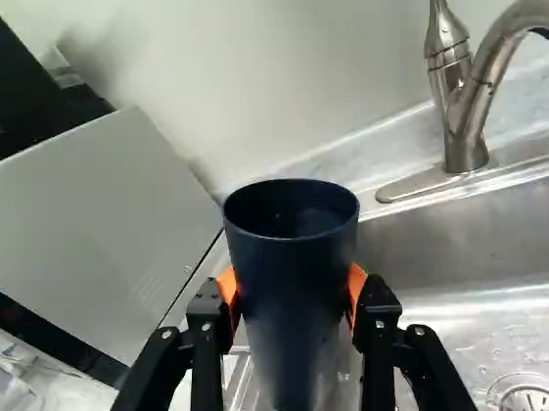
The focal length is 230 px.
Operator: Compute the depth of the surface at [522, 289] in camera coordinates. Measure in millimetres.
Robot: 323
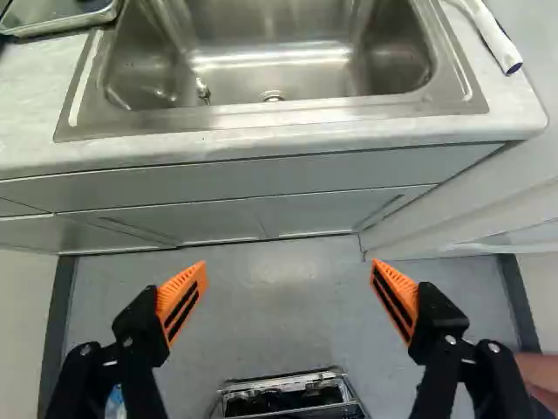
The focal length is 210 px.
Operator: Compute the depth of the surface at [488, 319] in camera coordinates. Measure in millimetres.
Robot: 1057
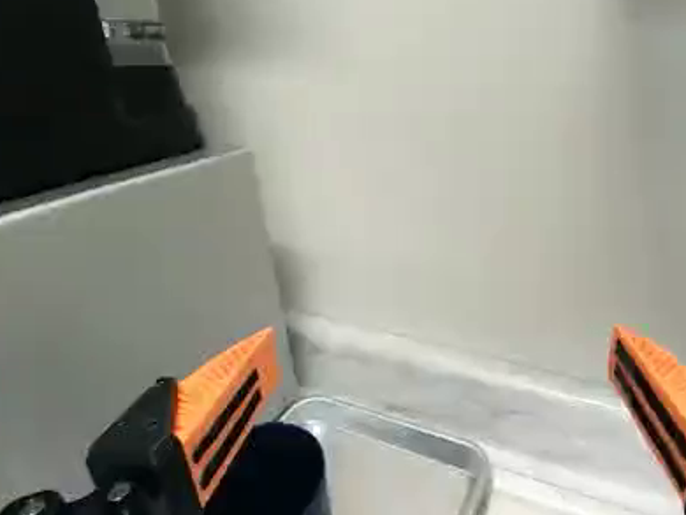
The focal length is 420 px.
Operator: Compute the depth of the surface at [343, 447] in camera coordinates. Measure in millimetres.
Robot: 493
